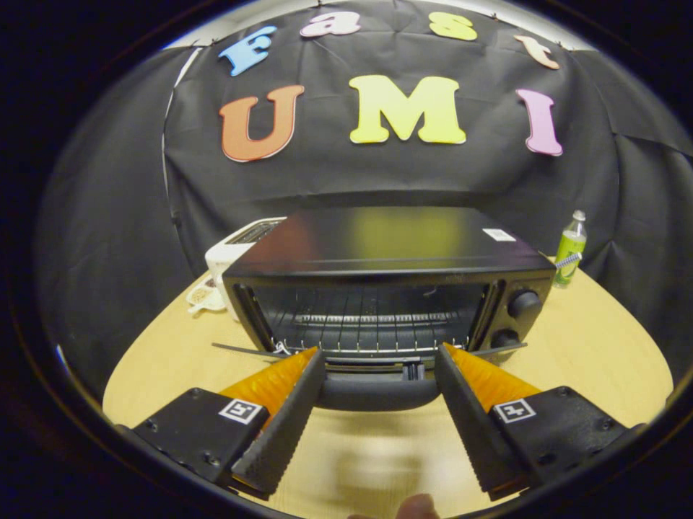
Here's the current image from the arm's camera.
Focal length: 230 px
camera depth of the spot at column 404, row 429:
0.172 m.
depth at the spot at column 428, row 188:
0.612 m.
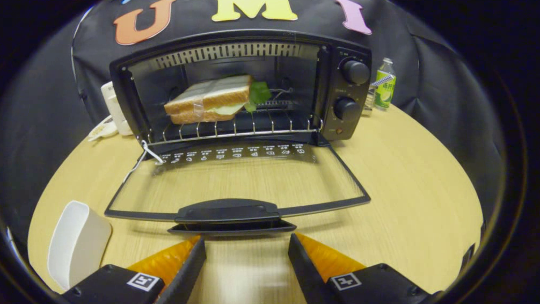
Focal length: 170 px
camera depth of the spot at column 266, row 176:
0.196 m.
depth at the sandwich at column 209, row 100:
0.183 m.
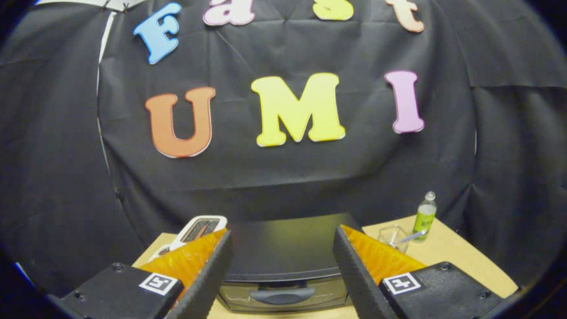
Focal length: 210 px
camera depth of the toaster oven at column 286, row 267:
0.320 m.
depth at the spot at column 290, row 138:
0.793 m.
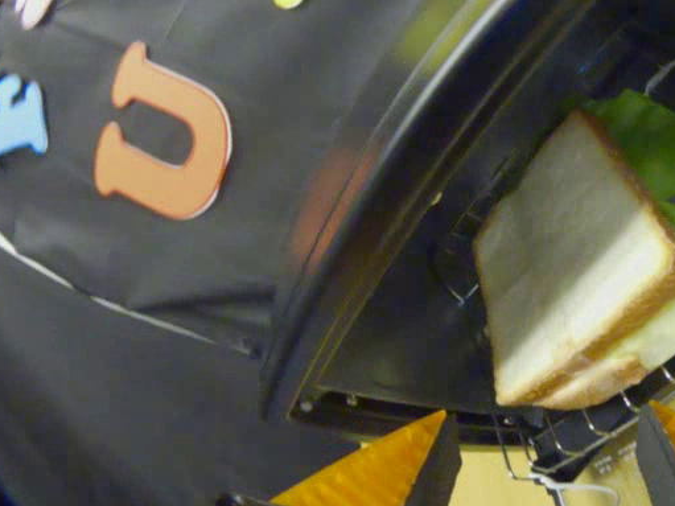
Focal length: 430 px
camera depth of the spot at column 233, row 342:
0.903 m.
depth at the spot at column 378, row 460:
0.112 m.
